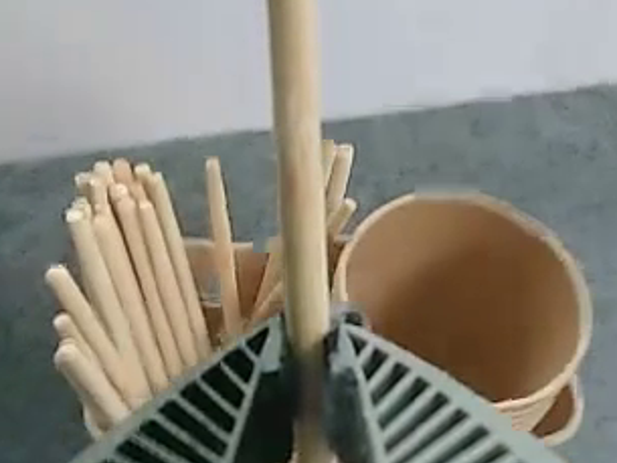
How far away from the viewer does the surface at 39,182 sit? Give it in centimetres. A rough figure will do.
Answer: Approximately 52 cm.
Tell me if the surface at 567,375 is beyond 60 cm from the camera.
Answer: No.
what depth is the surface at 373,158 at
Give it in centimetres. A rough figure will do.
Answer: Approximately 58 cm.
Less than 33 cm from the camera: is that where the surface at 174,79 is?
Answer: No.
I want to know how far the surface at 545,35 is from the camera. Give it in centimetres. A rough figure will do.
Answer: Approximately 55 cm.
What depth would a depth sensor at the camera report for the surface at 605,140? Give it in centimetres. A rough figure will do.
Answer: Approximately 63 cm.
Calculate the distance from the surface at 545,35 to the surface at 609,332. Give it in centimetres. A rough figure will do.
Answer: Approximately 18 cm.
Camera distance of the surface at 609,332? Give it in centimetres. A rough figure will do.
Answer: Approximately 52 cm.
